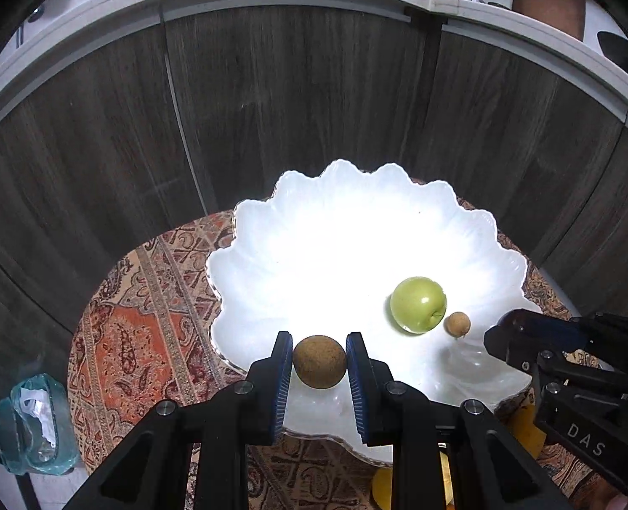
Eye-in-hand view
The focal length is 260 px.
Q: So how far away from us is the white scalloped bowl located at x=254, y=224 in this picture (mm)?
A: 227
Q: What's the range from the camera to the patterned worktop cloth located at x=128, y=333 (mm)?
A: 205
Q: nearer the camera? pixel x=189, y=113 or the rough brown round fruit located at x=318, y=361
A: rough brown round fruit located at x=318, y=361
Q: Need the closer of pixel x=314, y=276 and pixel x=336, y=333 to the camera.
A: pixel x=336, y=333
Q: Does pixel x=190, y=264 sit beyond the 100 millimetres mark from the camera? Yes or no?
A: yes
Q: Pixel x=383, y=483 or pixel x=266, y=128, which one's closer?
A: pixel x=383, y=483
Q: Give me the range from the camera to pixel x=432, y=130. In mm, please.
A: 443
